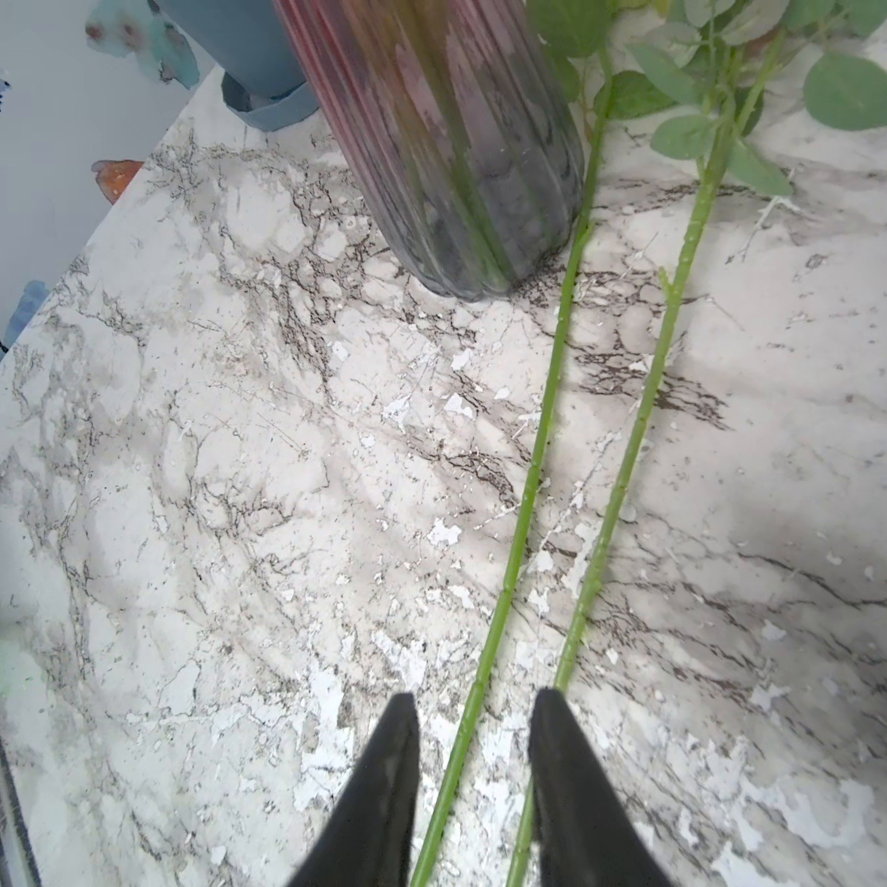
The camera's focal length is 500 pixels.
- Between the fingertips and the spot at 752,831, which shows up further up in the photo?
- The fingertips.
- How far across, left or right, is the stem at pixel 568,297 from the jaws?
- Right by 2.0 inches.
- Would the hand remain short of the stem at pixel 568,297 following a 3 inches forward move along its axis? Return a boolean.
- True
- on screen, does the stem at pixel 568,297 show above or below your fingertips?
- Above.
